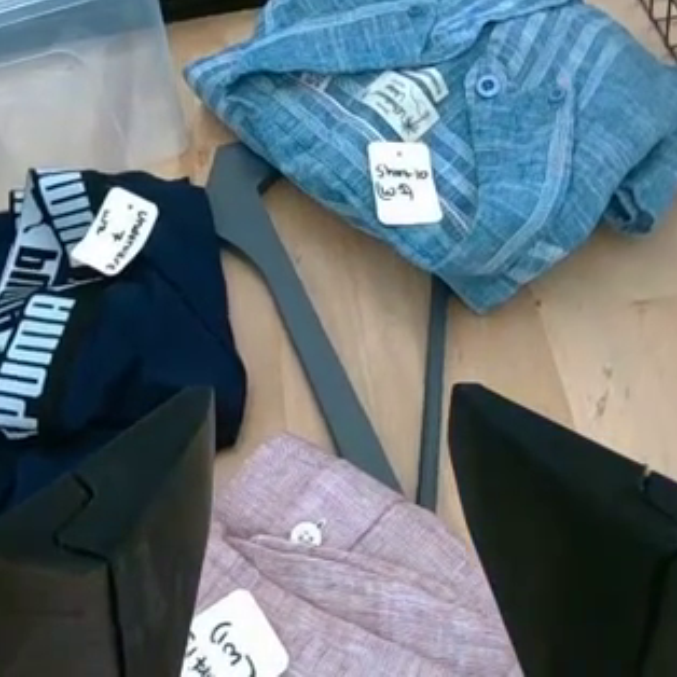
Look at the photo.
**Question:** How wide must the gripper open to fit around the white tag seen at [399, 160]?
**Answer:** ~1.2 in

**Question:** What depth would a depth sensor at the camera report for the light blue denim garment?
**Answer:** ~14.3 in

**Question:** camera to the white tag seen at [399, 160] distance pls
**Answer:** ~14.8 in

